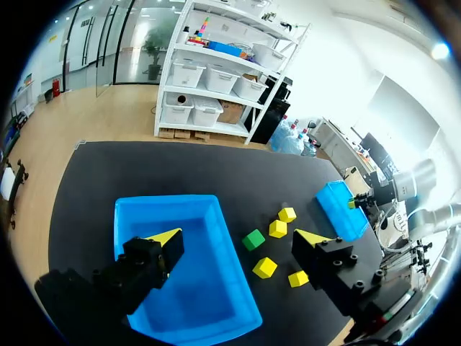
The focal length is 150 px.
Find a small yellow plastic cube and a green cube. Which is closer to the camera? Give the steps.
Small yellow plastic cube: at (277, 228), depth ~ 30.8 cm
Green cube: at (255, 238), depth ~ 27.6 cm
Comparison: 27.6 < 30.8
Closer to the camera: green cube
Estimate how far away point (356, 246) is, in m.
0.419
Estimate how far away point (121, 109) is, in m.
1.422
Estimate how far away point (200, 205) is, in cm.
25.0
